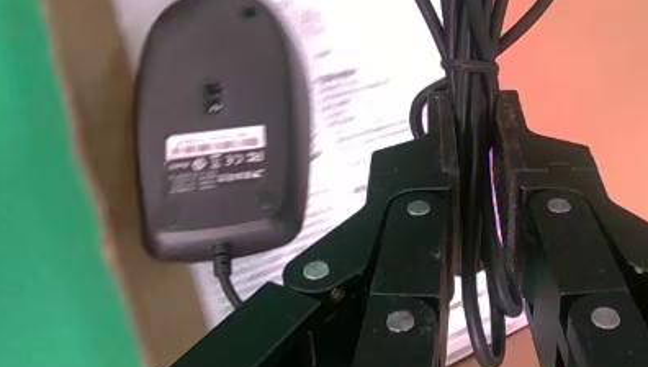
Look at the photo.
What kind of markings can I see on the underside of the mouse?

It has a pale label strip with small white text and symbols, including a CE mark, printed beneath it.

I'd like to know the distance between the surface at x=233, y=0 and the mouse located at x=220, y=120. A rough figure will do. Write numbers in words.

Four centimetres.

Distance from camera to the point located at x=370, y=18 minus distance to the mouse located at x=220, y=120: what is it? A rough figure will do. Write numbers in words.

Six centimetres.

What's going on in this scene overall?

A black two-fingered gripper is closed around a bundle of dark cable. Beside it, an upside-down computer mouse rests on white paper covered in print. Around them are areas of green, brown and orange.

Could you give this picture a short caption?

Gripper holding a bundled black cable

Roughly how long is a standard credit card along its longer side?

About 8.6 centimetres

